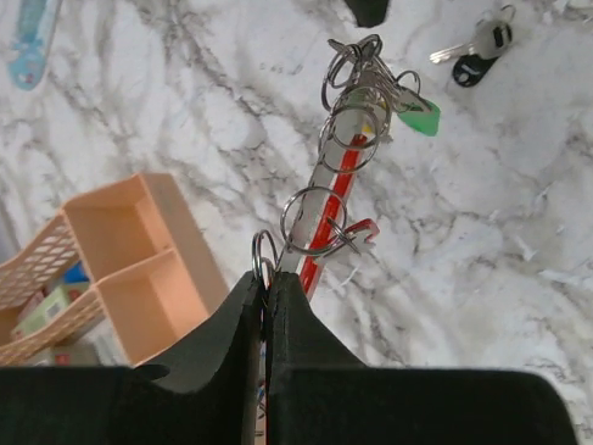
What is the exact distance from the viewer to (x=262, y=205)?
43.1 cm

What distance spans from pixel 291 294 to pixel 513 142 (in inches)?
10.41

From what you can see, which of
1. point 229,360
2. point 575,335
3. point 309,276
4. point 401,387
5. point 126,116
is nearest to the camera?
point 401,387

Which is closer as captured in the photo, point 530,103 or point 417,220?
point 530,103

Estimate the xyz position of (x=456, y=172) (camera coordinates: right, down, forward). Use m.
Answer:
(0.115, -0.036, 0.346)

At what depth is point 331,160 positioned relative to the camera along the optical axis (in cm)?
15.8

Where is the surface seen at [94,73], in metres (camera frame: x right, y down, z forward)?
(-0.228, -0.167, 0.533)

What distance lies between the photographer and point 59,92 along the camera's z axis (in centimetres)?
56.7

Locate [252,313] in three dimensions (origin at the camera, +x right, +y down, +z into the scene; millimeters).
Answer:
(-10, 21, 108)

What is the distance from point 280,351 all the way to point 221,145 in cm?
38.4

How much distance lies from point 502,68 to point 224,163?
24.7 centimetres

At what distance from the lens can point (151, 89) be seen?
19.32 inches

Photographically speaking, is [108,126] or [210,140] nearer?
[210,140]

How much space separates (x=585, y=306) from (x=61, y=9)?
1.997 ft

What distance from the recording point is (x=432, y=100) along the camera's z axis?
35.1 cm

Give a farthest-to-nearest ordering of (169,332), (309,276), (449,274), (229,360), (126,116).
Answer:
1. (126,116)
2. (169,332)
3. (449,274)
4. (309,276)
5. (229,360)

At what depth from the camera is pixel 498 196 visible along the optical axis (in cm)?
33.3

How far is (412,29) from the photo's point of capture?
355mm

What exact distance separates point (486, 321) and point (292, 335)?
0.949 ft

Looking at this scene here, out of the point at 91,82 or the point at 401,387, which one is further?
the point at 91,82

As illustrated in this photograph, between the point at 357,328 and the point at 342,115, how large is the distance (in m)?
0.27

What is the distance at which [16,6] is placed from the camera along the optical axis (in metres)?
0.60

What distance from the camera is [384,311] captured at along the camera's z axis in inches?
14.93
